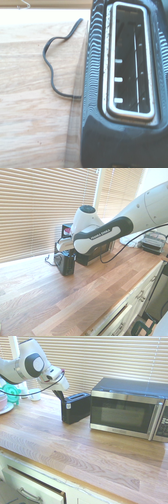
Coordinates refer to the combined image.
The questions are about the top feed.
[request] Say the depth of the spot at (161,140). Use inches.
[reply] 6.3in
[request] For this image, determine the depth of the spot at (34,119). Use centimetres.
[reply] 29.7cm
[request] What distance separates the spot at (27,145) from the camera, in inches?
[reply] 11.0in
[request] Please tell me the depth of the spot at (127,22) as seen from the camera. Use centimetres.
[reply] 22.8cm
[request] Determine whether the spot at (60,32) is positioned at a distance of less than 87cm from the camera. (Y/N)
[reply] Y
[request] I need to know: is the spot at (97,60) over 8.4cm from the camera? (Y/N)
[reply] Y
